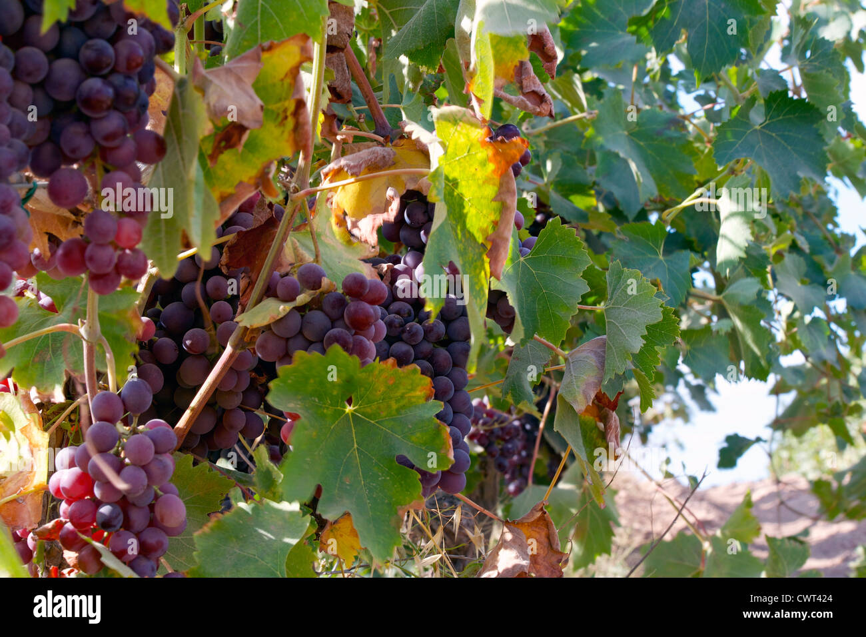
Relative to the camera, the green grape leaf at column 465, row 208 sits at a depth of 86 cm.
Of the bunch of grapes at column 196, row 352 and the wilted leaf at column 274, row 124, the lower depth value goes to the wilted leaf.
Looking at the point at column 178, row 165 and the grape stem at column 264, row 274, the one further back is the grape stem at column 264, row 274.
